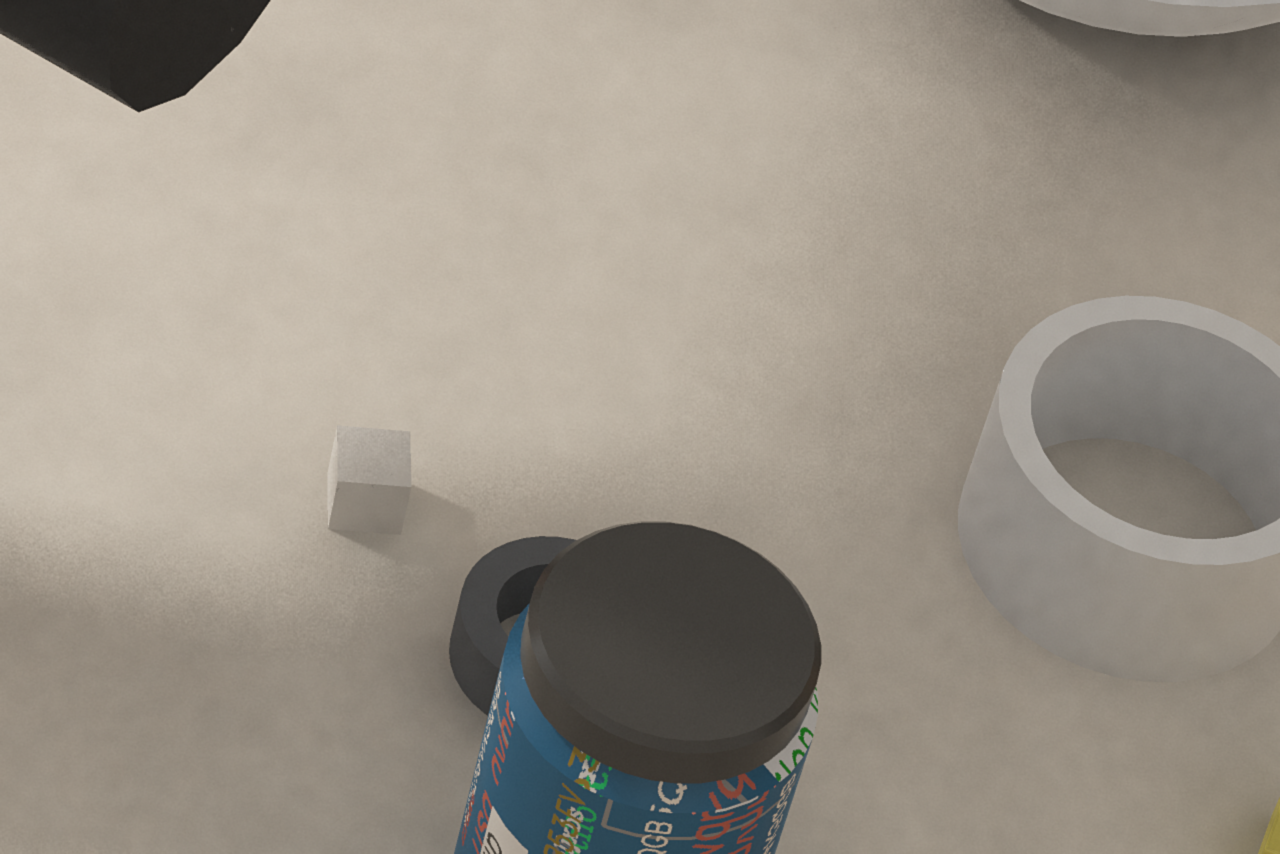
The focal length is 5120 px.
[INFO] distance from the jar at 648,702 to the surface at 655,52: 0.36 meters
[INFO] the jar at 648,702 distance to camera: 1.14 meters
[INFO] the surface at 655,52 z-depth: 1.46 meters
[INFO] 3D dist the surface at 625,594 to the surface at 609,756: 0.04 meters
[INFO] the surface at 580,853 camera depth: 1.16 meters
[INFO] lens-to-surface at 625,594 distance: 1.16 meters
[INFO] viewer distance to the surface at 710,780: 1.14 meters
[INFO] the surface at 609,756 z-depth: 1.14 meters
